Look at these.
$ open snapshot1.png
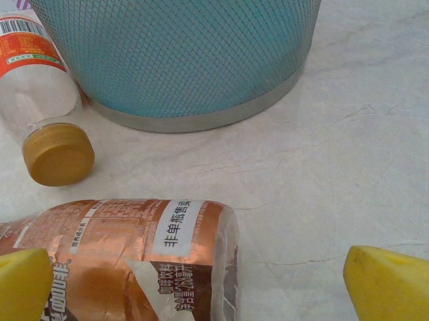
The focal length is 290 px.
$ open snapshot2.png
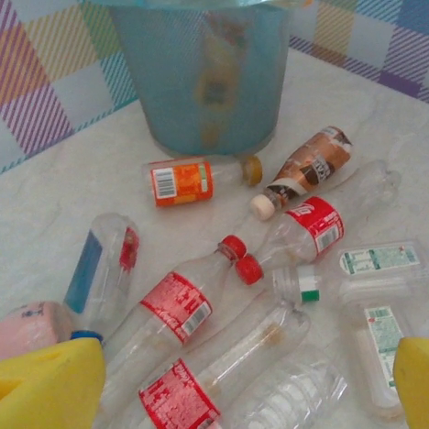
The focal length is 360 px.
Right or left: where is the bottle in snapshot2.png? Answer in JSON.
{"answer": "right"}

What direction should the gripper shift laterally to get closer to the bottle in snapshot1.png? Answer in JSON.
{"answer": "left"}

